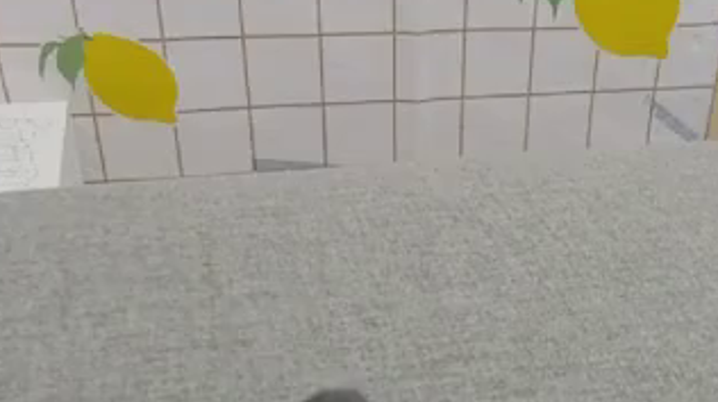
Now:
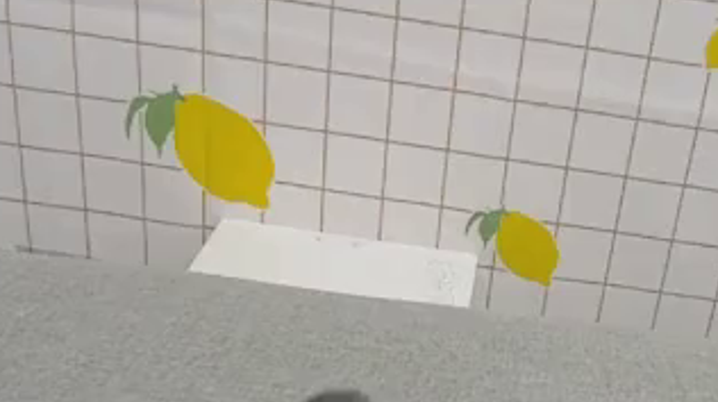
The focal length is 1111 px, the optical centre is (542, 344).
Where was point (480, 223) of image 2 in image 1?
[56, 58]
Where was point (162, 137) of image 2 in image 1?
out of view
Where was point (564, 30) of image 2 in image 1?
out of view
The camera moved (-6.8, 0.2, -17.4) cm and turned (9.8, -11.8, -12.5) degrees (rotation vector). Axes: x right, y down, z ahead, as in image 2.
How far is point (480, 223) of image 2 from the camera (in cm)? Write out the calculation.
Match in image 1: (56, 58)
Lens distortion: small
Corrected for the turn = (56, 58) rotated by (-9.8, 11.8, 12.5) degrees = (365, 199)
Shift in x = 365 - 480 = -115 px
Pixels from centre = 365 - 542 = -177 px
Depth = (focal length × move right - pixels from centre × move ahead) / shift = (1111 × (-6.8) - (-177) × (-17.4)) / (-115) = (-7554.8 - 3079.8) / (-115) = -10634.6 / (-115) = 92.5 cm
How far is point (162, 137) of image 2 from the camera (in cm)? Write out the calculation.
Match in image 1: out of view, so can't triangulate
Estimated depth ≈ 89.7 cm
